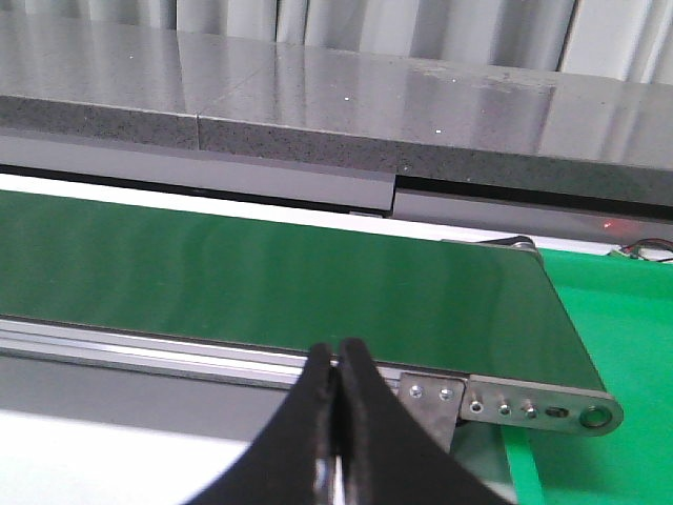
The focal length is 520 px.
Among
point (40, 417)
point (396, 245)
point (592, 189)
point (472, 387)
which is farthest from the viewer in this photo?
point (592, 189)

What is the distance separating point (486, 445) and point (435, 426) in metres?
0.056

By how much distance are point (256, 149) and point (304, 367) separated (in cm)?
48.6

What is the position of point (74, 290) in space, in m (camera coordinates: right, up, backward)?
(-0.153, -0.030, -0.309)

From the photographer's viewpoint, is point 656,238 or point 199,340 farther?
point 656,238

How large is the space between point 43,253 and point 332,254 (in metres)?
0.192

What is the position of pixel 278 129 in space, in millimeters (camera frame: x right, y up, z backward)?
(-58, 117, -551)

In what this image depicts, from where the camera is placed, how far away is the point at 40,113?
563 mm

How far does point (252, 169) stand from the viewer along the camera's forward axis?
0.589m

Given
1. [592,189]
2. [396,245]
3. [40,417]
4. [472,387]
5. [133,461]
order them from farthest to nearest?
1. [592,189]
2. [396,245]
3. [40,417]
4. [133,461]
5. [472,387]

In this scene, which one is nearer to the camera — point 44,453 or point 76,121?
point 44,453

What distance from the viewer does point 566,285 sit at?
0.487m

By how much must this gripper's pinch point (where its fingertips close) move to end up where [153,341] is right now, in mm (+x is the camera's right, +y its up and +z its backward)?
(-100, -23, -165)

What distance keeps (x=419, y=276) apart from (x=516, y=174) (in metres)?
0.253

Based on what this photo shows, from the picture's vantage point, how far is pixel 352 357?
10.2cm

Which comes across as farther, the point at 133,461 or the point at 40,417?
the point at 40,417

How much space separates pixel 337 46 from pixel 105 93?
0.610 meters

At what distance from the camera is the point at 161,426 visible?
316 millimetres

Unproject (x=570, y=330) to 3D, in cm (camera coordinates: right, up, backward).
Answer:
(14.4, -5.5, -31.6)

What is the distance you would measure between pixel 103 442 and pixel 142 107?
1.223 ft

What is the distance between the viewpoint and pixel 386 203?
1.968ft

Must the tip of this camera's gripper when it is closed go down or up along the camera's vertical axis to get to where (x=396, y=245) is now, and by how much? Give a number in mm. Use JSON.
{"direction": "up", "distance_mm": 28}

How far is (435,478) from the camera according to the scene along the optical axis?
6.5 centimetres

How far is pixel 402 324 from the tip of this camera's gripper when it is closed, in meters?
0.195

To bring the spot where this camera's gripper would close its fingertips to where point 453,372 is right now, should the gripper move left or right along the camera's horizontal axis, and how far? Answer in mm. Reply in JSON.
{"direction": "right", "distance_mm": 61}

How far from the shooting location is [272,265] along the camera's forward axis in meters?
0.352

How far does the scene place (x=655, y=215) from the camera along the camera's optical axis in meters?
0.582
